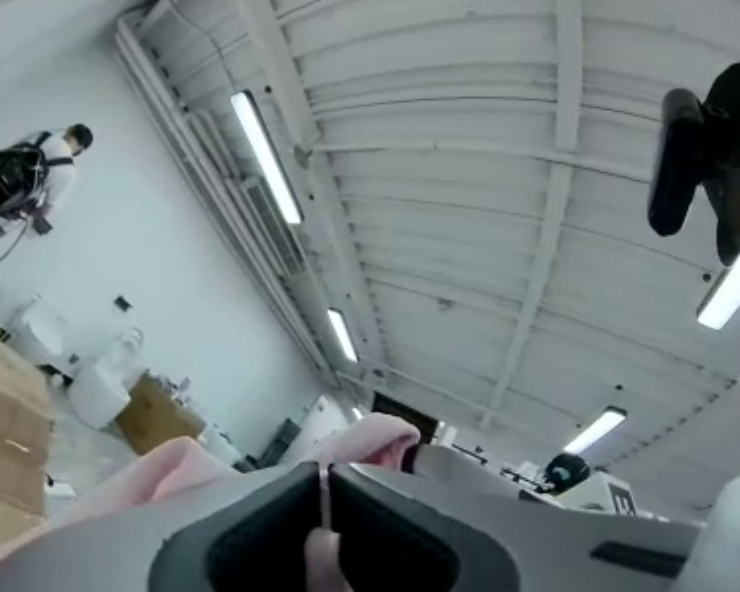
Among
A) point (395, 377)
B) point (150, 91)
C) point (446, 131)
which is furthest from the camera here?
point (395, 377)

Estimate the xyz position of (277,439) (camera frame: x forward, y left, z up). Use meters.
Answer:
(4.057, 1.366, -2.184)

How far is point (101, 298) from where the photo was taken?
2.054 m

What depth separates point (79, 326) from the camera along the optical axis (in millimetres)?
1898

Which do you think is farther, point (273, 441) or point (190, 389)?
point (273, 441)

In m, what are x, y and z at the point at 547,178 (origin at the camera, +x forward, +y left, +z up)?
(1.545, -1.003, 0.658)

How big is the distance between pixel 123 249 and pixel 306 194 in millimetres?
1779

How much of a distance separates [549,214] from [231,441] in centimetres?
436.5

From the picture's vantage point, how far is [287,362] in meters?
4.310

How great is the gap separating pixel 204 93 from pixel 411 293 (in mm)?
2609

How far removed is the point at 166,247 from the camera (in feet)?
8.296

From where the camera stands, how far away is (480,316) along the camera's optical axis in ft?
8.249

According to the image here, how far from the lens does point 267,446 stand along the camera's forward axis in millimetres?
4229

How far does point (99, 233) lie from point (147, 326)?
1029 millimetres

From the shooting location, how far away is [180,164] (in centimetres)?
241.4

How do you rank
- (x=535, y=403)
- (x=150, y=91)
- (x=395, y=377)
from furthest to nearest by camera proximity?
(x=395, y=377) → (x=535, y=403) → (x=150, y=91)

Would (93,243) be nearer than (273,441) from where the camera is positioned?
Yes

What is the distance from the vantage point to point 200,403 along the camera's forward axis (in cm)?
311.4

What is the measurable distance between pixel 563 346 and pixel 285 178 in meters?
2.540

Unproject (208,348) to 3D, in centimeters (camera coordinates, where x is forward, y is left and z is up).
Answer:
(311.7, 188.4, -60.5)

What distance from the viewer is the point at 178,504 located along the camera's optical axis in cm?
5.9

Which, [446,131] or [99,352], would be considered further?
[99,352]

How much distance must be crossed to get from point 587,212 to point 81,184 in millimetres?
3643
